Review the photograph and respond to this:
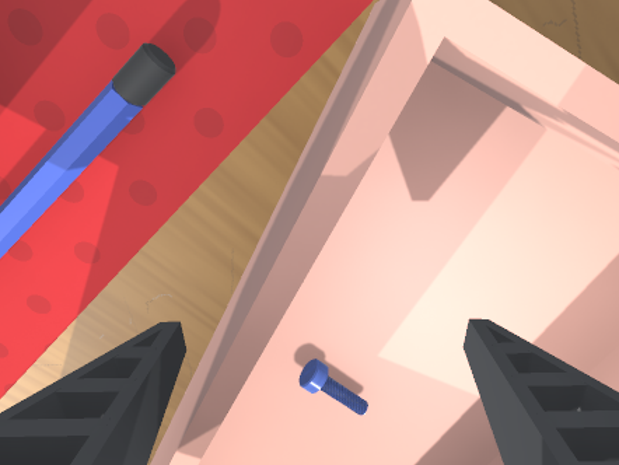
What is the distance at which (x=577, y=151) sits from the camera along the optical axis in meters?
0.110

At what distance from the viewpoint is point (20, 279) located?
0.487 ft

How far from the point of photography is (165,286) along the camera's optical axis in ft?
0.478

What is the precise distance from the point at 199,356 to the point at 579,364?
0.149 m

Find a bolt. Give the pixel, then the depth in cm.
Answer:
(320,380), 14.5 cm

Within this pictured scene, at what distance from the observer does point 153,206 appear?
0.132 m

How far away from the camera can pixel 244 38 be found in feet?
0.349

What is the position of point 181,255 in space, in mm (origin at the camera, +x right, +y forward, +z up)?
(-44, 139, -8)

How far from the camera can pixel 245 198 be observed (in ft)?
0.419

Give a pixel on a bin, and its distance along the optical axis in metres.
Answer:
(450, 259), 0.130 metres

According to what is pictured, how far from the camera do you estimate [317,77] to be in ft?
0.358

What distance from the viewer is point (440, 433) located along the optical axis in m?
0.170

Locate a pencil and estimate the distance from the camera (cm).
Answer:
(46,182), 12.0 cm

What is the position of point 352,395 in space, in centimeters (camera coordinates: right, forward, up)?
(1.7, 15.3, -6.3)
